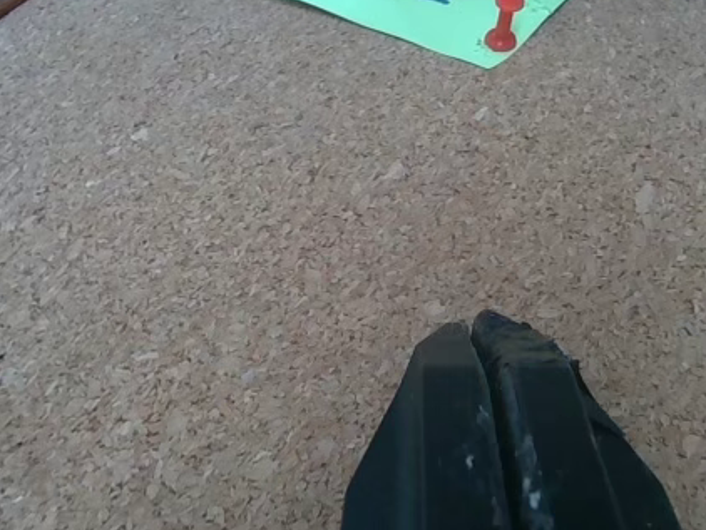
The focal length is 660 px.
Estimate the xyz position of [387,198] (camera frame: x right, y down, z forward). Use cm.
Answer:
(0.7, -1.3, 13.0)

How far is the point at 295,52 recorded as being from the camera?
0.551 ft

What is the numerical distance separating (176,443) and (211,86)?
0.306ft

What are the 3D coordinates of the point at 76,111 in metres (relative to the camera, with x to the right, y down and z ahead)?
(-0.066, -0.037, 0.165)

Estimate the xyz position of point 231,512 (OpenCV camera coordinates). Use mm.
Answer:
(-17, 35, 94)

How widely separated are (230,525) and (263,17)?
13.7cm

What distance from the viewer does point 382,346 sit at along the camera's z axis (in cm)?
10.8

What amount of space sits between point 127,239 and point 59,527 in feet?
0.184

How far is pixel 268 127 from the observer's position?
0.149 meters

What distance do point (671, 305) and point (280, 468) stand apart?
0.222ft

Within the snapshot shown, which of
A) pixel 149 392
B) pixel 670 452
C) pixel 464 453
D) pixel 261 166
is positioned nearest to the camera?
pixel 464 453

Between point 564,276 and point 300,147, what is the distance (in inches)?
2.52

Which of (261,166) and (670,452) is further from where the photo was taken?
(261,166)

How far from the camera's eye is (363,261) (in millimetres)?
120

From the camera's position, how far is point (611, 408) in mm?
94

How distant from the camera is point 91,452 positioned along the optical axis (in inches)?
4.12

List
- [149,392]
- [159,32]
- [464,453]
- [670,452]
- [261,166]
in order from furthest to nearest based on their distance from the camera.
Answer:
[159,32] → [261,166] → [149,392] → [670,452] → [464,453]

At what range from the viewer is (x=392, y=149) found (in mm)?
139

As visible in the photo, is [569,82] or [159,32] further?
[159,32]

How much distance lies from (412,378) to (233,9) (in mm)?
141

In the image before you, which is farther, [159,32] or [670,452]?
[159,32]

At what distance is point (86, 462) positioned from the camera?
10.4 cm

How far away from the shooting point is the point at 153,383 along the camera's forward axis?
11.1 centimetres
